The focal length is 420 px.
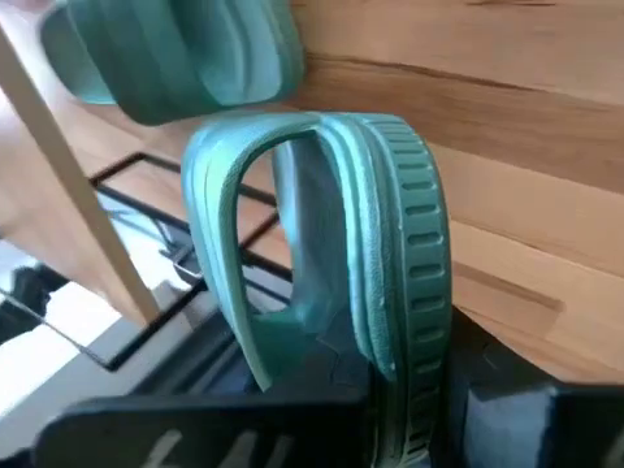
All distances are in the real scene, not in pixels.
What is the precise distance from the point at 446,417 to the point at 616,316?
0.241m

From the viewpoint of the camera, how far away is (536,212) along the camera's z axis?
0.233 metres

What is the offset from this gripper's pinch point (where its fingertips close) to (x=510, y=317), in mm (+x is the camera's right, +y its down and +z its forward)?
(123, 42, 188)

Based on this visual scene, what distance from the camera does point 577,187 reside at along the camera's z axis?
21.0 centimetres

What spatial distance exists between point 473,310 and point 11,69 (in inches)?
11.92

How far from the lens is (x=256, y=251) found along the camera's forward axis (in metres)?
0.431

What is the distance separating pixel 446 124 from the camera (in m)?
0.235

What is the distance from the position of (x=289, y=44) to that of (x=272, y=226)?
0.180 metres

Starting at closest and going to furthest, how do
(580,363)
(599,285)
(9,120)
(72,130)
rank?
(9,120) → (599,285) → (580,363) → (72,130)

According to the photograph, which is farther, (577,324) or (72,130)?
(72,130)

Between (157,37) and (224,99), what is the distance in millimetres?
51

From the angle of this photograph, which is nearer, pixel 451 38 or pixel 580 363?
pixel 451 38

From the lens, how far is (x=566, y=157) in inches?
8.08

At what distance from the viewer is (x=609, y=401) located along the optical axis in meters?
0.033

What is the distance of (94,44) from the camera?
10.52 inches

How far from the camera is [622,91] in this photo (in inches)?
6.82

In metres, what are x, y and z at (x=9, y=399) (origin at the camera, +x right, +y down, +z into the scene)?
(-1.614, 0.890, 2.426)

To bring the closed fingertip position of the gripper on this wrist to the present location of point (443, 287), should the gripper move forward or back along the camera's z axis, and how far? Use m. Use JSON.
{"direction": "back", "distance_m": 0.033}

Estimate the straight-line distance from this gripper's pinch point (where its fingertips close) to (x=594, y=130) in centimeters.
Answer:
15.6

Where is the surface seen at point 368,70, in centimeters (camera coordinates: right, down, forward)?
(3.3, -9.4, 24.3)

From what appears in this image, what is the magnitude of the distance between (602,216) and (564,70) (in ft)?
0.268

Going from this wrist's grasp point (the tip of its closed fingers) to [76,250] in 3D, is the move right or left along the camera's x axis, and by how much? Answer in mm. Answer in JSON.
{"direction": "left", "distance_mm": 163}

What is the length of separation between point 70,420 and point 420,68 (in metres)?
0.228

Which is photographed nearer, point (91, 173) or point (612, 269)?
point (612, 269)

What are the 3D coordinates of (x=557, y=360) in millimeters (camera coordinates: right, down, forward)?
(180, 93, 295)

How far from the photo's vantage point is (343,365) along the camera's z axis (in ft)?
0.218

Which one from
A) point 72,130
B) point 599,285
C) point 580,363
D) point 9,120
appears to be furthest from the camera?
point 72,130
